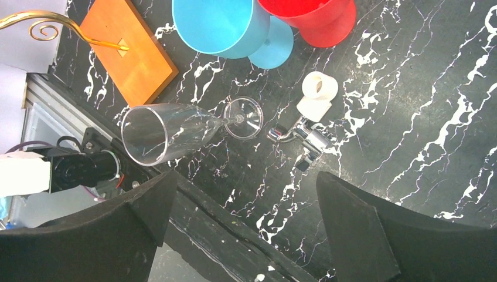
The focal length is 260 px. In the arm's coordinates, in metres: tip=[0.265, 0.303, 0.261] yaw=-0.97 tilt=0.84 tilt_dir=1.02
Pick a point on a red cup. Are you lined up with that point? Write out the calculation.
Red cup: at (323, 17)
Spot straight below the gripper: (312, 139)
Error right in the image ≈ 0.028 m
Error up in the image ≈ 0.115 m
Image right, in the arm's axes = (cos(yaw), sin(yaw)) = (cos(-0.97), sin(-0.97)) = (0.565, -0.825)
Image up, in the arm's axes = (-sin(yaw), cos(yaw)) = (0.825, 0.565)
Move = error right × image right + error up × image up = 0.028 × (0.565, -0.825) + 0.115 × (0.825, 0.565) = (0.111, 0.042) m
New position = tip + move = (0.265, 0.303) + (0.111, 0.042) = (0.376, 0.345) m
Distance to move = √(0.111² + 0.042²) = 0.119 m
Lined up (within 0.02 m)? 0.119 ≥ 0.02, so no
